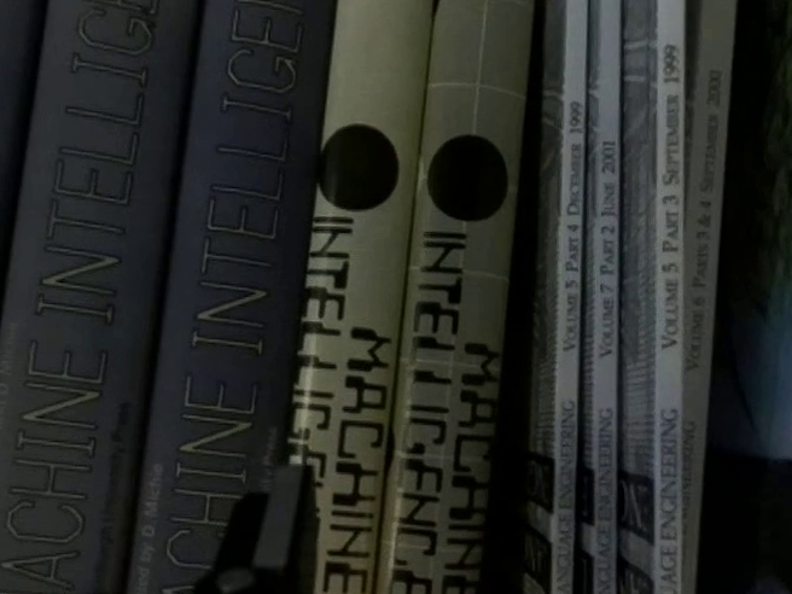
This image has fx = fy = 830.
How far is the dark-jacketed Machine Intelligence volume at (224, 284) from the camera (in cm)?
22.3
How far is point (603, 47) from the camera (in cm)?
20.6
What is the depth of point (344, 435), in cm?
22.7
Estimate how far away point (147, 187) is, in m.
0.220
